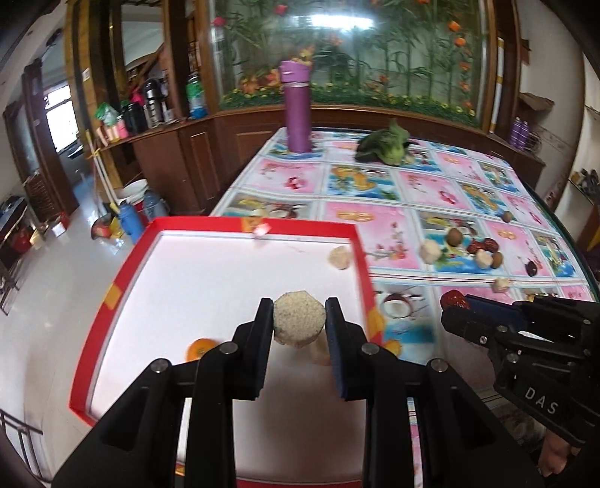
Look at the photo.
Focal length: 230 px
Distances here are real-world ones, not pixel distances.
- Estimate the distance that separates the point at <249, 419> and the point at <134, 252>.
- 21.8 cm.
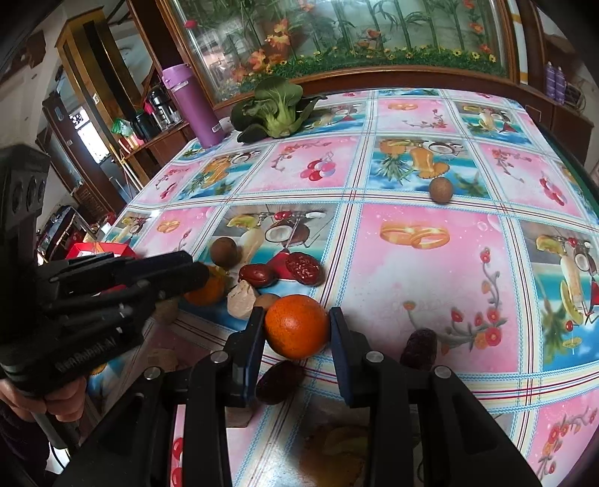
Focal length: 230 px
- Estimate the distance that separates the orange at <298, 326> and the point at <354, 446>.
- 7.3 cm.
